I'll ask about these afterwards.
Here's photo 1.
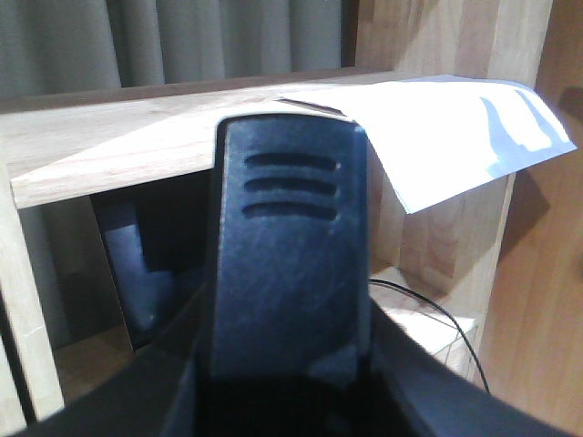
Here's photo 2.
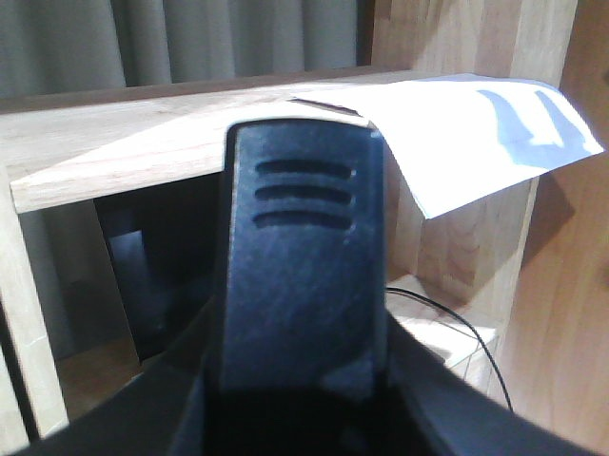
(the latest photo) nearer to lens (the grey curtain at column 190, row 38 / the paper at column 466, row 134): The paper.
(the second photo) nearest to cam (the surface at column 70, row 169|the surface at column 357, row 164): The surface at column 357, row 164.
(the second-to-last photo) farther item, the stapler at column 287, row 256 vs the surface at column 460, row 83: The surface at column 460, row 83.
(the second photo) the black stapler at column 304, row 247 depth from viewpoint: 9 centimetres.
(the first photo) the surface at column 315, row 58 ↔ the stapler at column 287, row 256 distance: 70 centimetres.
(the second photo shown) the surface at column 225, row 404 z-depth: 8 centimetres.
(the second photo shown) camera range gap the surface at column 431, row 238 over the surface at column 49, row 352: 47 centimetres.
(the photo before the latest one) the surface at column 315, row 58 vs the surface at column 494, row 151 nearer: The surface at column 494, row 151.
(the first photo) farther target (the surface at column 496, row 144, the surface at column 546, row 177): The surface at column 546, row 177.
